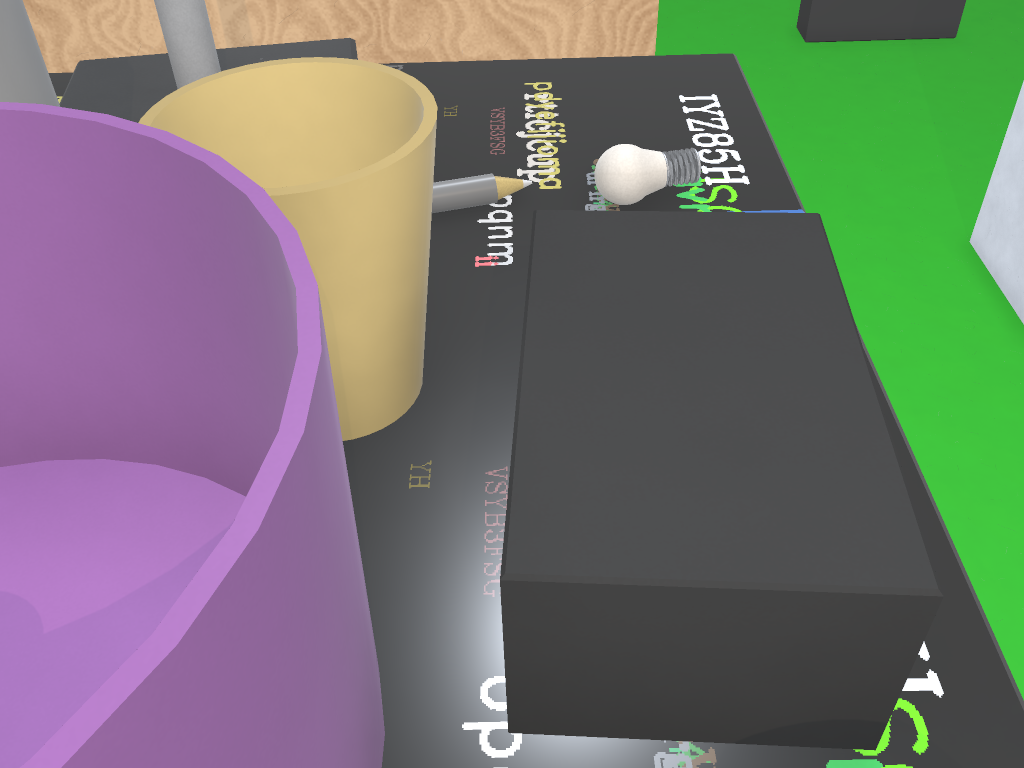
Prompt: What depth would a depth sensor at the camera report for the surface at <986, 150>?
Options: 111.1 cm | 221.7 cm
Response: 221.7 cm

Prompt: Which is nearest the camera out of the bulb seen at <643, 172> and the box seen at <703, 491>?
Options: the box | the bulb
Response: the box

Prompt: Give an estimate of the distance between the bulb seen at <643, 172> and the box seen at <703, 491>.
Options: 17.4 cm | 5.7 cm | 10.0 cm
Response: 17.4 cm

Prompt: camera to the surface at <796, 90> distance pls
Options: 476.1 cm | 247.4 cm
Response: 247.4 cm

Prompt: Estimate the distance from the camera to the surface at <656, 720>.
Options: 17.9 cm | 4.1 cm | 6.8 cm | 11.0 cm
Response: 17.9 cm

Prompt: How far away does the surface at <571, 254> sit from the point where this was shot?
Options: 102.4 cm | 22.1 cm | 220.5 cm | 47.6 cm
Response: 22.1 cm

